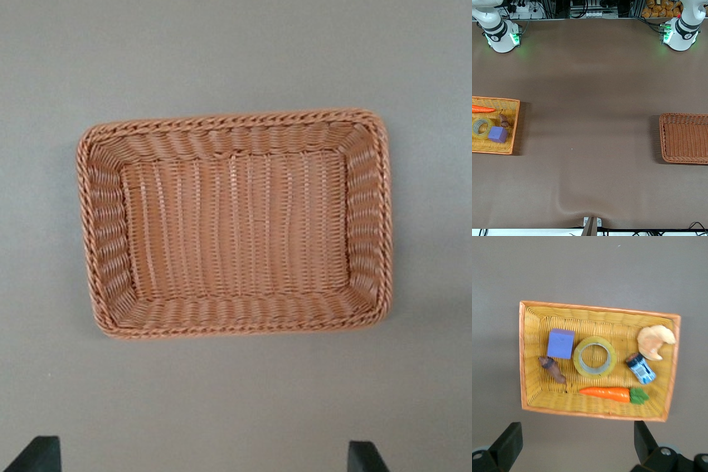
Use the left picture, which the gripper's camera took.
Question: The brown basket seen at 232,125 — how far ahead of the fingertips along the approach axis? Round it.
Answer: The brown basket seen at 232,125 is 39 centimeters ahead.

